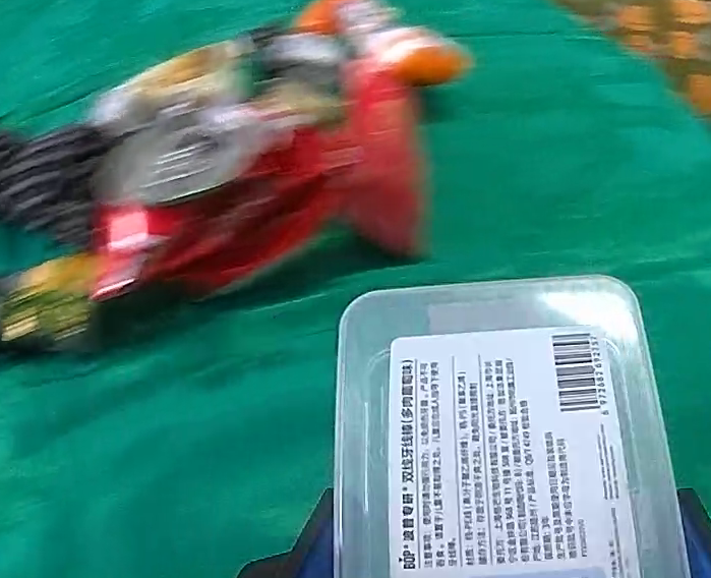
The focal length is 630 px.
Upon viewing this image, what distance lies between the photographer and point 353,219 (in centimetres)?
22.6

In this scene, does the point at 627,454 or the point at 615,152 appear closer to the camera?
the point at 627,454

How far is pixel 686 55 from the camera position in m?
0.537

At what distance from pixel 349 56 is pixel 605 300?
0.257 meters

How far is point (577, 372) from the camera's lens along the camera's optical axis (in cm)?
10.4

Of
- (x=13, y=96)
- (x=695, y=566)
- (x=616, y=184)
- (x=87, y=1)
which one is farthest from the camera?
(x=87, y=1)

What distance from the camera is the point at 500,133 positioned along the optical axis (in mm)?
306

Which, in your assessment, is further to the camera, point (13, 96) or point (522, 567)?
point (13, 96)

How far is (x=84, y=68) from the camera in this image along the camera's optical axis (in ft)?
1.318

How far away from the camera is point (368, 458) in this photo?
0.103 metres

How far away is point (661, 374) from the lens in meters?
0.192

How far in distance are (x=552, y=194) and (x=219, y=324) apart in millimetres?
153

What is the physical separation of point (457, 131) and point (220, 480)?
0.209 m

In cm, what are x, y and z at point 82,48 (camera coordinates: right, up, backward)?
(-22.4, 18.8, -43.4)

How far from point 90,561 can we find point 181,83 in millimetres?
216

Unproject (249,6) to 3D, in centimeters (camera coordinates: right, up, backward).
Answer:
(-9.4, 22.0, -45.4)

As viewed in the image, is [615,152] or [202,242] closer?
[202,242]

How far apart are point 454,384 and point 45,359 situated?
173 millimetres

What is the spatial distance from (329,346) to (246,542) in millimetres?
72

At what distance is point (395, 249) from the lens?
24.1 centimetres

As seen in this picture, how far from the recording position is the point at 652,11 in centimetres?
54.2

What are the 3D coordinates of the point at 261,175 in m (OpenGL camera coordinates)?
(-0.033, 0.038, -0.208)

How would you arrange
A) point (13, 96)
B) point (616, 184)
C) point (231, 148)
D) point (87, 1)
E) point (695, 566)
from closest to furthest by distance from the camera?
1. point (695, 566)
2. point (231, 148)
3. point (616, 184)
4. point (13, 96)
5. point (87, 1)
